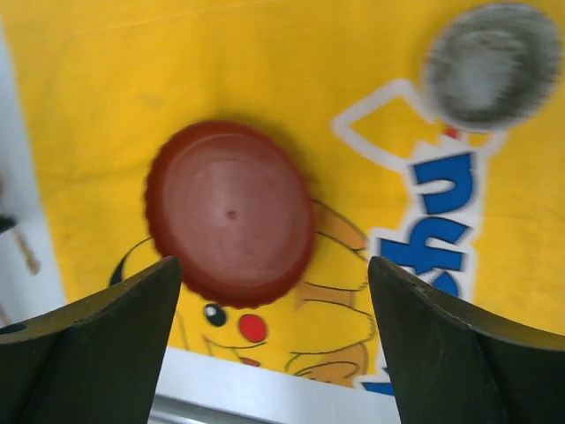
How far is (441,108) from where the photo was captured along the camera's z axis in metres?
0.219

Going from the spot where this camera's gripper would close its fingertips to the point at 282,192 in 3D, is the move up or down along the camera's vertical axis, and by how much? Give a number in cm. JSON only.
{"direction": "up", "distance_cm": 4.0}

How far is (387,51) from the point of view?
24.7 centimetres

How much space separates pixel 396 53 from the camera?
24.5cm

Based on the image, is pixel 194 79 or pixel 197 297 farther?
pixel 197 297

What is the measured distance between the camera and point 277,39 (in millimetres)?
269

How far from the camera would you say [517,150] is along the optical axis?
0.237 meters

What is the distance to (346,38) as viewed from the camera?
0.253 meters

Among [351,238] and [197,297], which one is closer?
[351,238]

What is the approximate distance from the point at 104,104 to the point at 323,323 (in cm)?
30.4

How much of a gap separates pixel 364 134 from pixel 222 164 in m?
0.128

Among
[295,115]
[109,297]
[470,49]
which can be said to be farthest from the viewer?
[295,115]

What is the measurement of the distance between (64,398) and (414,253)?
0.262m

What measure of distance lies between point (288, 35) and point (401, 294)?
228 mm

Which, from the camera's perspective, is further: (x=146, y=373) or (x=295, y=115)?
(x=295, y=115)

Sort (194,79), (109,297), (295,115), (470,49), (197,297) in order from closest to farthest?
1. (109,297)
2. (470,49)
3. (295,115)
4. (194,79)
5. (197,297)

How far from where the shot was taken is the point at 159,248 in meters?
0.346

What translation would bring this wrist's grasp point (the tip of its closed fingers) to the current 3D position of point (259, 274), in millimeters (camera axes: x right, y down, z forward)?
(-19, 37, 185)

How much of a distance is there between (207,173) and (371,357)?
0.756ft

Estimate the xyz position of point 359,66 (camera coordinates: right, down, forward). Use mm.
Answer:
(57, -110, 256)

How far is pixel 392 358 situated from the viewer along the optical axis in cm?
12.0

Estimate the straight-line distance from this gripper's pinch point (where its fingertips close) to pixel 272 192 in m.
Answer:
0.162

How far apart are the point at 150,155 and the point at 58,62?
0.444ft

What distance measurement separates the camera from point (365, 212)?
0.286 metres

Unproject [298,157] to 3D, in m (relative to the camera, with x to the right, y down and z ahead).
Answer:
(0.014, -0.048, 0.290)

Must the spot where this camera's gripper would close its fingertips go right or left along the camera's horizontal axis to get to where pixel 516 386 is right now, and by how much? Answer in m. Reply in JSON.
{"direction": "right", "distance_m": 0.043}

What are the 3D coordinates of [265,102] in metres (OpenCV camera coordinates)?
(-0.014, -0.094, 0.287)
